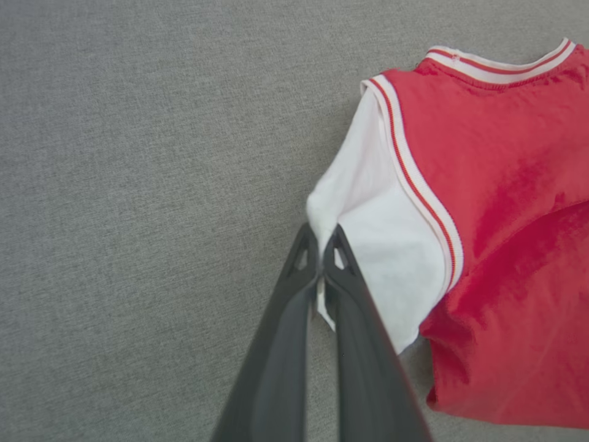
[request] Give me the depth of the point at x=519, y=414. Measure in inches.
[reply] 6.4 in
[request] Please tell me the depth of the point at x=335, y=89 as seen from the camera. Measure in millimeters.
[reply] 210 mm
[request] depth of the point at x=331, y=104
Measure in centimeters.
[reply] 20.7 cm
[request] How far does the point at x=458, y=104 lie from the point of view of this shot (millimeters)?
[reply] 207 mm
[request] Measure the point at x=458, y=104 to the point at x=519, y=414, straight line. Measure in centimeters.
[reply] 20.1 cm
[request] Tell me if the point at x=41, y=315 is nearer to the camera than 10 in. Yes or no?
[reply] yes
